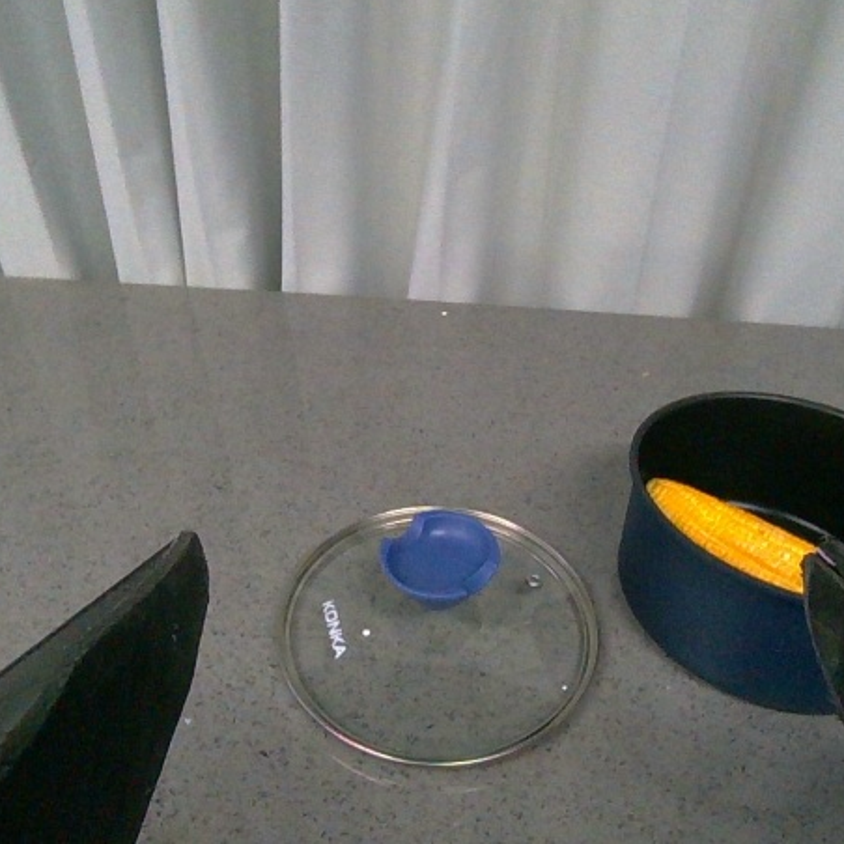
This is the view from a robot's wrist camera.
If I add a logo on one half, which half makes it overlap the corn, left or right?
Right

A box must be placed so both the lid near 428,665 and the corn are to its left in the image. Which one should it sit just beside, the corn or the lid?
The corn

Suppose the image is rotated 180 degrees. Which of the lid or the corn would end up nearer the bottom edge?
The corn

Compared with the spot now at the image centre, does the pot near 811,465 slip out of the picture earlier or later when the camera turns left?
Earlier

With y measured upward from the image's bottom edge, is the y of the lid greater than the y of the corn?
No

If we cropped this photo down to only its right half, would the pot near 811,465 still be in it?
Yes

